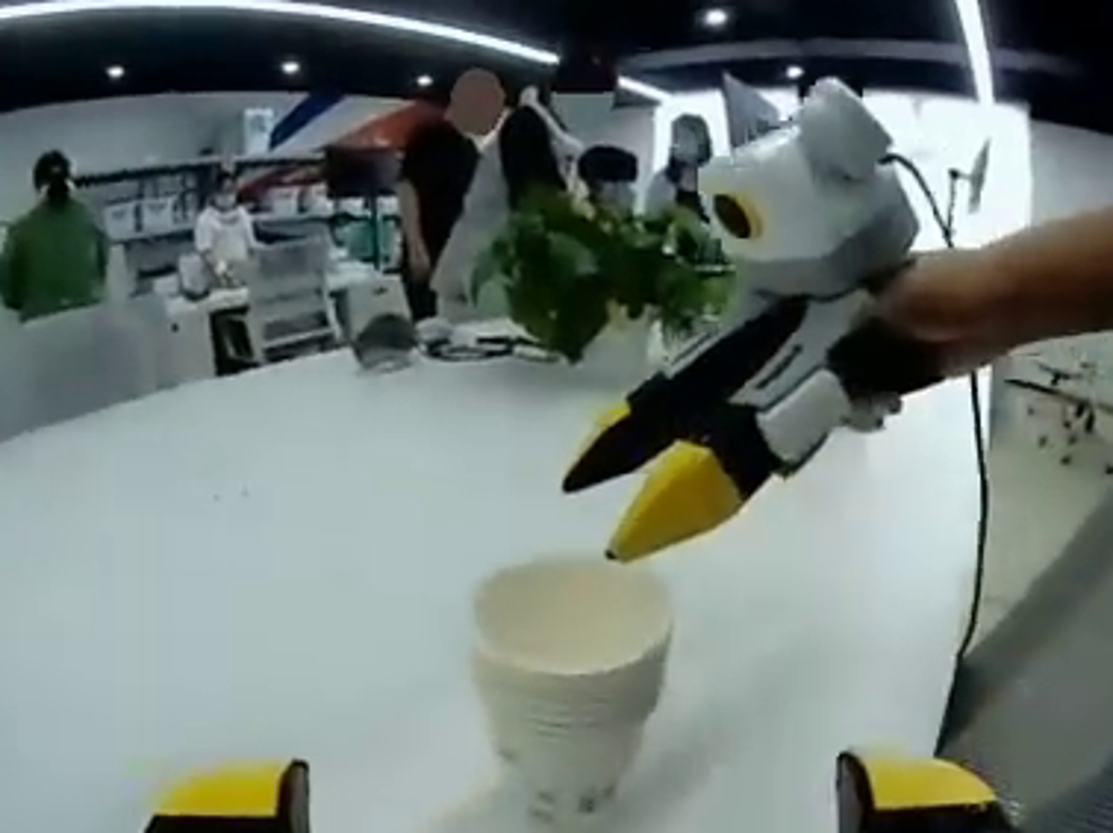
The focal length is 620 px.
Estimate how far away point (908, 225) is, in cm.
20.6
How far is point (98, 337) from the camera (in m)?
0.847
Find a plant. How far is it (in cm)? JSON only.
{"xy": [578, 266], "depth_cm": 79.4}
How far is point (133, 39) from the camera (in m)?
2.808
